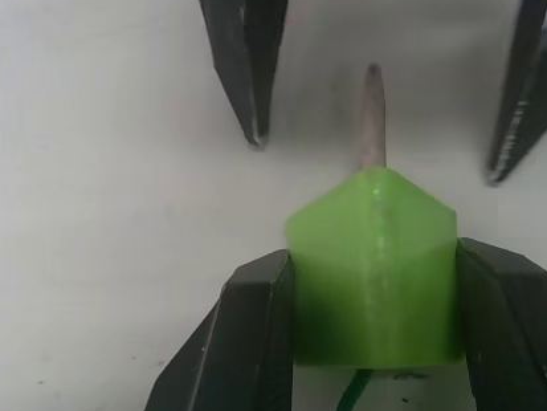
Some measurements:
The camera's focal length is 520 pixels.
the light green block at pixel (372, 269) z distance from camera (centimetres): 7.9
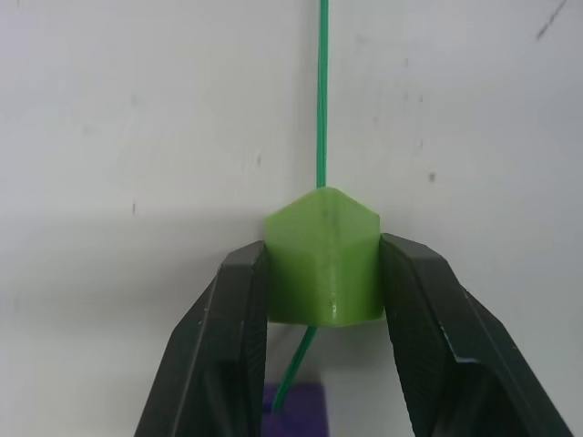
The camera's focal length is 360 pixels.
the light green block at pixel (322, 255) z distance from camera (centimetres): 8.3
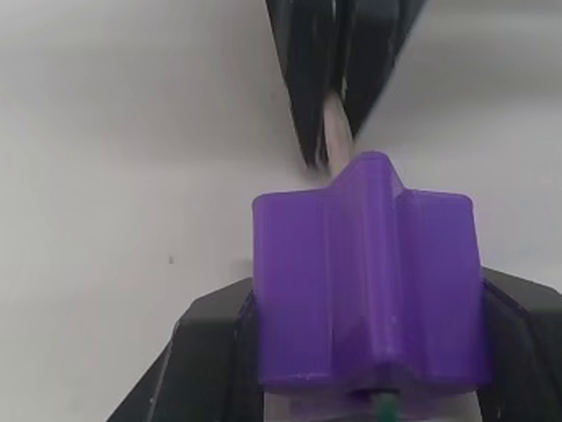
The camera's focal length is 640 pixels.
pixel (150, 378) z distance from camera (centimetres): 7.1
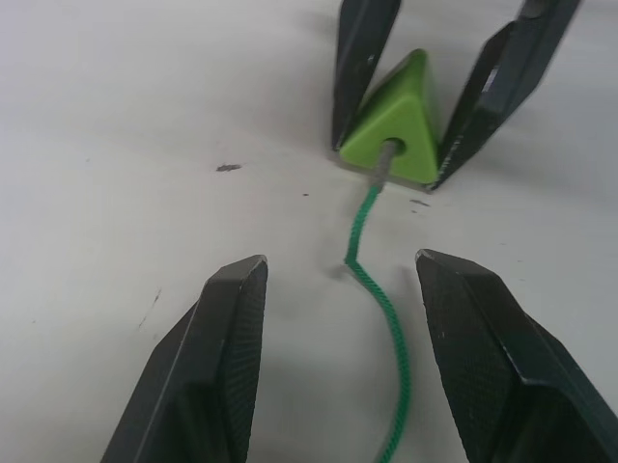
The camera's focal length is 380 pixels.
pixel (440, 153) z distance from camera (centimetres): 11.9
